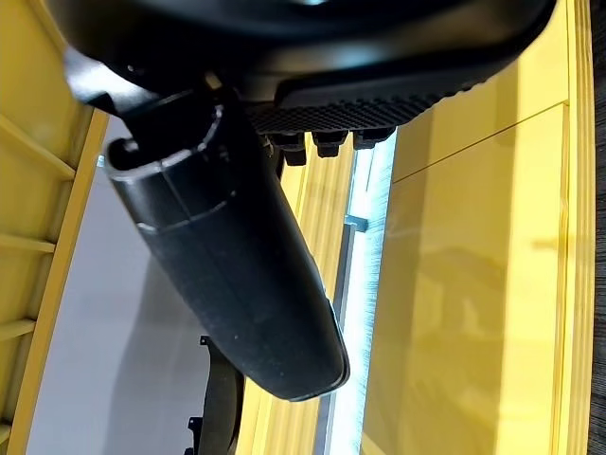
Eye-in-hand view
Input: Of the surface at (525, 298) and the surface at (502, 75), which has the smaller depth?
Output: Of the surface at (525, 298) and the surface at (502, 75), the one in front from the camera's view is the surface at (525, 298).
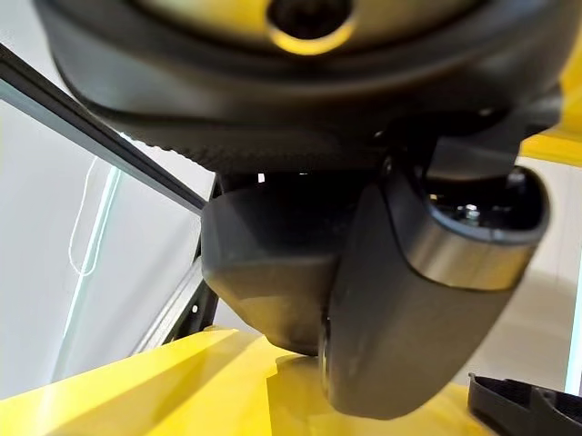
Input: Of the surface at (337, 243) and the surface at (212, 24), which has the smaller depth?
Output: Of the surface at (337, 243) and the surface at (212, 24), the one in front from the camera's view is the surface at (212, 24).
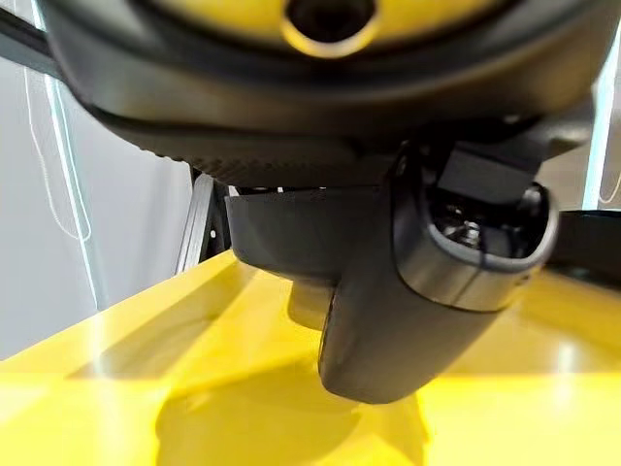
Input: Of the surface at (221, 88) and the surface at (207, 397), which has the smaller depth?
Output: Of the surface at (221, 88) and the surface at (207, 397), the one in front from the camera's view is the surface at (221, 88).
